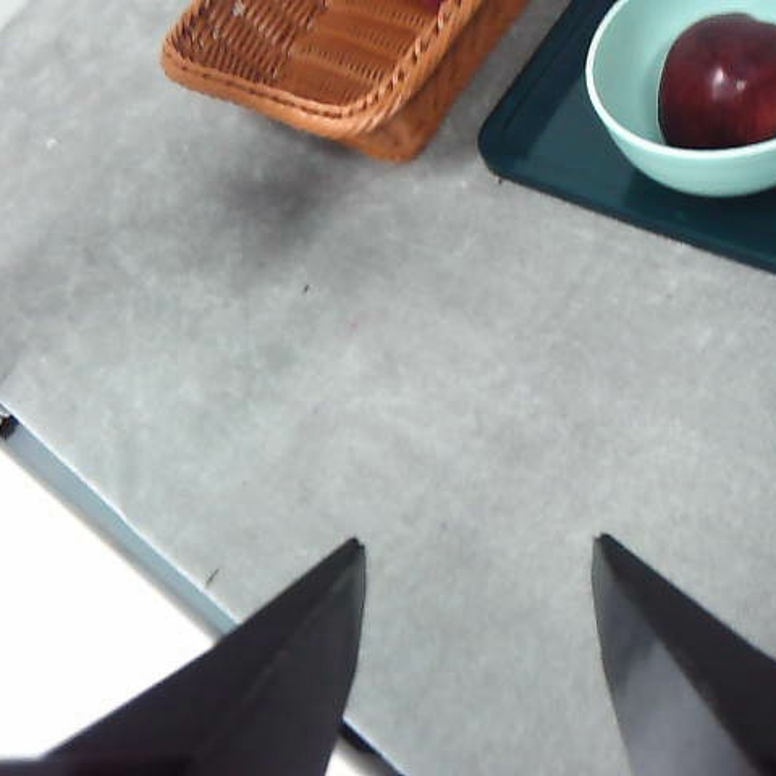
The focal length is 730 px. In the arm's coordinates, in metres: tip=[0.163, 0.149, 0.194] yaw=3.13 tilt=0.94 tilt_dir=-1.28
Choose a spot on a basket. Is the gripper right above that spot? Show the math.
Basket: at (377, 47)
Going straight down, the gripper lands at: (654, 689)
Gap right in the image ≈ -0.123 m
Gap up in the image ≈ 0.372 m
Image right, in the arm's axes = (cos(yaw), sin(yaw)) = (cos(3.13), sin(3.13)) = (-1.000, 0.012)
Image up, in the arm's axes = (-sin(yaw), cos(yaw)) = (-0.012, -1.000)
Move = gap right · image right + gap up · image up = -0.123 · (-1.000, 0.012) + 0.372 · (-0.012, -1.000) = (0.119, -0.373) m
Goal = tip + move = (0.163, 0.149) + (0.119, -0.373) = (0.282, -0.224) m
Length of the move = √(0.119² + (-0.373)²) = 0.392 m
Lined up (within 0.02 m)? 0.392 ≥ 0.02, so no
